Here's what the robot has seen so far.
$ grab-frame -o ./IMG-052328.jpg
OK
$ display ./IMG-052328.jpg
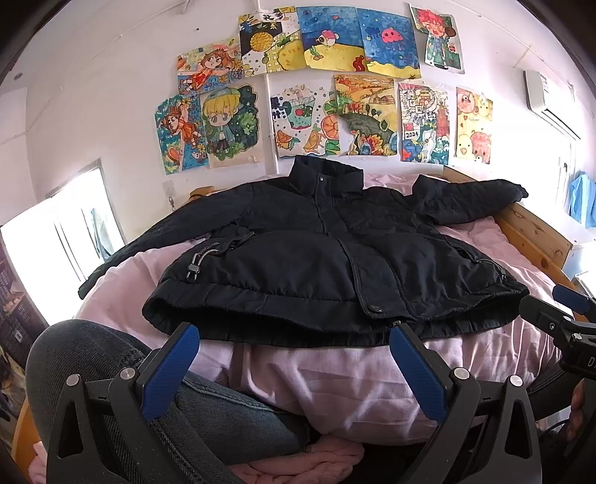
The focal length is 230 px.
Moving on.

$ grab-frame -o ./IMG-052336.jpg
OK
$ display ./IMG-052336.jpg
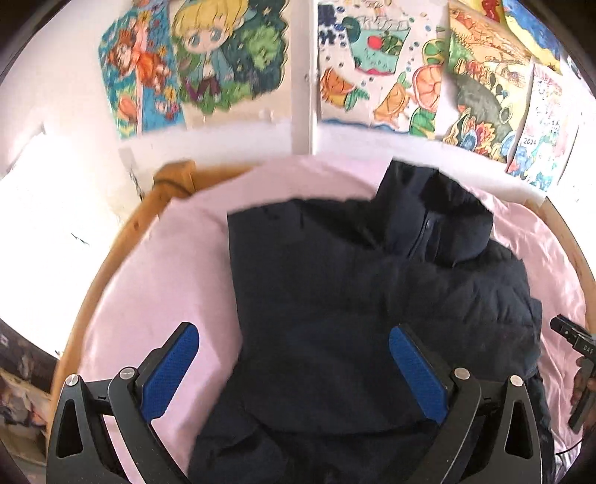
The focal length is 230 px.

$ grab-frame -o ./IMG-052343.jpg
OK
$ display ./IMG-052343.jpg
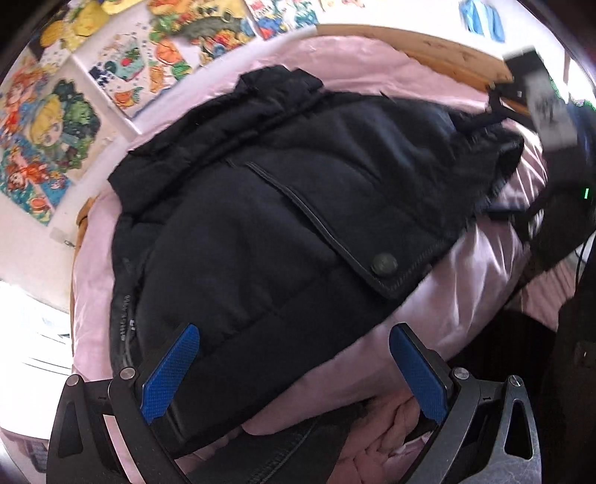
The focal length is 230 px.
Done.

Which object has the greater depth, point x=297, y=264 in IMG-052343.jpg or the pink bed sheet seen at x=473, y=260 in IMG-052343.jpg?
the pink bed sheet seen at x=473, y=260 in IMG-052343.jpg

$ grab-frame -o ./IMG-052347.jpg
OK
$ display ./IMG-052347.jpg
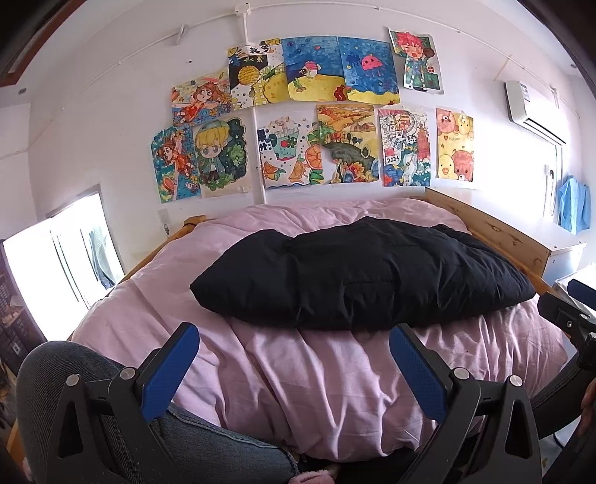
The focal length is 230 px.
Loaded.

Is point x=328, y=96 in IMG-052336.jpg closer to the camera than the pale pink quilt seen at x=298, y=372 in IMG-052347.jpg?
no

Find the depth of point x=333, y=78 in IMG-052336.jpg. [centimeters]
roughly 33.8 cm

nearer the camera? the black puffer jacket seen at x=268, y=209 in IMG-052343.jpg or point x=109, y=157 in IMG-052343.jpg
the black puffer jacket seen at x=268, y=209 in IMG-052343.jpg

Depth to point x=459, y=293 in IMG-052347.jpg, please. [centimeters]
roughly 22.5 cm

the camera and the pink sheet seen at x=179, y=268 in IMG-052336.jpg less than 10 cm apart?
no

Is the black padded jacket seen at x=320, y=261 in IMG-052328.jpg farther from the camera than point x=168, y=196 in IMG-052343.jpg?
no

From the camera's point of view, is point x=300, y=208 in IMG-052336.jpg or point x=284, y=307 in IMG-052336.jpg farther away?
point x=300, y=208 in IMG-052336.jpg

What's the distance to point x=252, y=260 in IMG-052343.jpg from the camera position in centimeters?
roughly 13.3 cm

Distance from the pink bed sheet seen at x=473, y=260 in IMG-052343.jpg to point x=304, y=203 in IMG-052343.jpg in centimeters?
roughly 15.1 cm

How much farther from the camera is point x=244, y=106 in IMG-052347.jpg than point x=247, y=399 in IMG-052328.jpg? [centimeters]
62.0 cm

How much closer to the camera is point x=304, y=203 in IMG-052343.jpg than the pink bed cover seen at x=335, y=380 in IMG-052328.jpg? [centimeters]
5.1 cm

